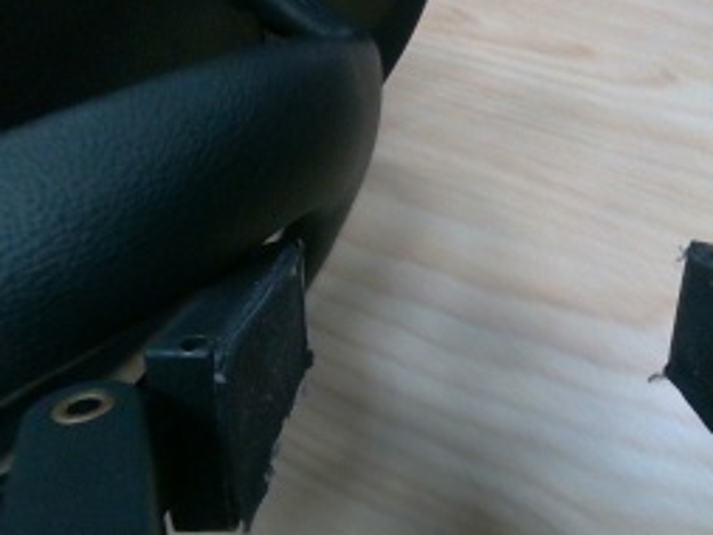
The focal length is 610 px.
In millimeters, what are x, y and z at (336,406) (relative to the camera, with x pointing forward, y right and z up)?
(158, -4, -35)

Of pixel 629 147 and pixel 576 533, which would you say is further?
pixel 629 147

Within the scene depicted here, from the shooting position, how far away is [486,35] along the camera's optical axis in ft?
0.768

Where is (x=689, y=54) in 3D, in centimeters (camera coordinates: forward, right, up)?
(23.0, 13.4, 8.6)

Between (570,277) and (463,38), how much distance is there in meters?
0.111

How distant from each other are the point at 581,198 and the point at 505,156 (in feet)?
0.095

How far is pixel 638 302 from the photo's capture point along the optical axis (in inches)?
6.62

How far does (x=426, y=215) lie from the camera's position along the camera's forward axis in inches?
7.37

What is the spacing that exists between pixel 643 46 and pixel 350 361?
0.177m

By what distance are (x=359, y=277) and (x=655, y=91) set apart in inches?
5.43

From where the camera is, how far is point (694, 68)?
225 millimetres

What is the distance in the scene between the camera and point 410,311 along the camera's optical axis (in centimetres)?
17.1

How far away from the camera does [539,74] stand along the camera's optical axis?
222mm

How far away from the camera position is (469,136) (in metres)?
0.205

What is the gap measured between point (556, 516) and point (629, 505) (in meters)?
0.019

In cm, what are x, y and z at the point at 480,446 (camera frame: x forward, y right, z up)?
(15.1, 3.1, -4.5)

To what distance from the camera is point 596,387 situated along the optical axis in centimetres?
15.7

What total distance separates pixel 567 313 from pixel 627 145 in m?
0.074

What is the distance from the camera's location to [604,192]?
19.0 cm

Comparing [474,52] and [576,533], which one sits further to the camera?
[474,52]
